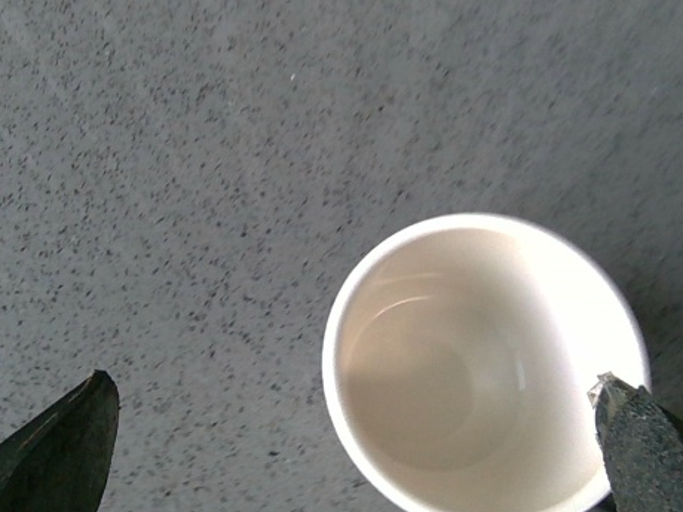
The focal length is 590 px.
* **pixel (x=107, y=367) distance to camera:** 256 millimetres.
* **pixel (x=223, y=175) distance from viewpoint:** 281 millimetres.
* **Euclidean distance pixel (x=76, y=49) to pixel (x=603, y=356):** 281 millimetres.
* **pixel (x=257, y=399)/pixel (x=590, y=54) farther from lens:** Pixel (x=590, y=54).
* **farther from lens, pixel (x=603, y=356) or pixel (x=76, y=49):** Pixel (x=76, y=49).
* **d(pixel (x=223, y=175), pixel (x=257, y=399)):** 106 millimetres.
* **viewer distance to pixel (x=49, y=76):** 294 millimetres.
